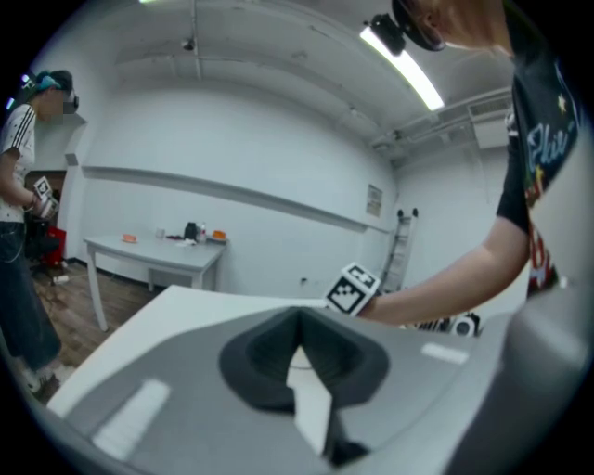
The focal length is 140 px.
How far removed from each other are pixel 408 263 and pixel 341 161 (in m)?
2.215

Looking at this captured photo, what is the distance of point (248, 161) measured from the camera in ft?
5.098

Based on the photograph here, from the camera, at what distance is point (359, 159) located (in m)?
2.197

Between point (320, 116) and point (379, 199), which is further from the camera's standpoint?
point (379, 199)

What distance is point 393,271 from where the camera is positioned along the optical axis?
7.876 feet

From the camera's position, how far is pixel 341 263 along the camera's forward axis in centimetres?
229.9

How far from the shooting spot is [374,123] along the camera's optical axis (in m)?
1.725

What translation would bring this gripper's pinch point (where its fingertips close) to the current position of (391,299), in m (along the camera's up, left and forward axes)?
(-0.050, -0.146, 0.088)

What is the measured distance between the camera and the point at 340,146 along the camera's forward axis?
6.645 ft

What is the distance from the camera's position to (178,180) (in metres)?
1.336

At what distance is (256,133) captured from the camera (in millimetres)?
1544

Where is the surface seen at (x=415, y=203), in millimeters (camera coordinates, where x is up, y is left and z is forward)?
(663, -2274, 2226)

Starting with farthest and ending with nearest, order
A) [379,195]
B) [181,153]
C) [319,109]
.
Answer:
1. [379,195]
2. [319,109]
3. [181,153]

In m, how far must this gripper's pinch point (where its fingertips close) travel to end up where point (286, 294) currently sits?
2.040

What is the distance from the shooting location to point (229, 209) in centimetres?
161.1

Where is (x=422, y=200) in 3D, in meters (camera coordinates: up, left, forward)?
(0.696, -2.347, 2.091)

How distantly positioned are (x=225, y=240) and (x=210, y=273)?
47.2 centimetres

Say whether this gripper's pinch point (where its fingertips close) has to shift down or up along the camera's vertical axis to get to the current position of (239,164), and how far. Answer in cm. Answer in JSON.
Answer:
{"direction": "up", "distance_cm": 94.5}

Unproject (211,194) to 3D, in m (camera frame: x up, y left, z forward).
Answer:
(0.530, 1.069, 1.511)

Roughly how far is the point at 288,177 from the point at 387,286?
267.8cm

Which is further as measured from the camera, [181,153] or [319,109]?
[319,109]

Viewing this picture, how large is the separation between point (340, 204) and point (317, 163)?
705mm

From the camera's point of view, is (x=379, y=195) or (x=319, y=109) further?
(x=379, y=195)

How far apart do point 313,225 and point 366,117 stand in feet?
6.308

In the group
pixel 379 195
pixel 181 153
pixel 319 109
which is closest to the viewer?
pixel 181 153

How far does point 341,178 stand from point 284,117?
1262 millimetres

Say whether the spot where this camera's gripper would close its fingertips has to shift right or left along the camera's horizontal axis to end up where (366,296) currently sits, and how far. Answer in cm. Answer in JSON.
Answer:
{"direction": "right", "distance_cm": 9.9}
